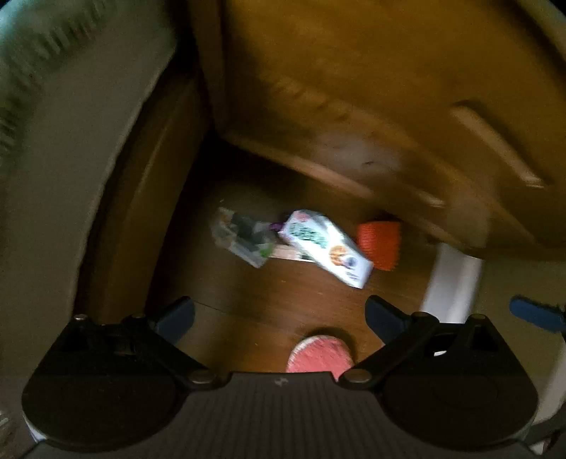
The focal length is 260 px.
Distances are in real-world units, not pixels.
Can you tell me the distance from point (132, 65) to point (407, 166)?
0.272m

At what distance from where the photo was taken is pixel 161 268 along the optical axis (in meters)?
0.453

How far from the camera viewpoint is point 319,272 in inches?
19.46

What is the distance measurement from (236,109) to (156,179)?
0.387ft

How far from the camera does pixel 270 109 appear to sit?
0.253 m

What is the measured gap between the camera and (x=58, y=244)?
0.131m

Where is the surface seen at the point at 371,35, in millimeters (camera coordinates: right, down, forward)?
(52, -114, 113)

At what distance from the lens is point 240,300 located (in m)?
0.476

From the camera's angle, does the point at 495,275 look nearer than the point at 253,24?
No

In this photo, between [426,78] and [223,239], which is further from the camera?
[223,239]

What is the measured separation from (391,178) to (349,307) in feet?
0.975

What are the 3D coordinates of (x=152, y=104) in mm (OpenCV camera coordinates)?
(-109, -109, 183)

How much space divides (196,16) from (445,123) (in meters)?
0.200

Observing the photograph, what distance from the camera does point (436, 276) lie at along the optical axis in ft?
1.734

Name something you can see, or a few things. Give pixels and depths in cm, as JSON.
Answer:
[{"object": "orange scrap", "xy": [380, 245], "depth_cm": 48.1}, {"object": "white printed snack packet", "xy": [325, 252], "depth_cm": 43.5}, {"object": "white post", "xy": [452, 282], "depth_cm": 46.7}, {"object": "crumpled grey wrapper", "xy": [244, 240], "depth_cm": 43.9}]

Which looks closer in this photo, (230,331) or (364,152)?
(364,152)

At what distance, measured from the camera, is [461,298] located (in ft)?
1.417

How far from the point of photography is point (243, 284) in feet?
1.558
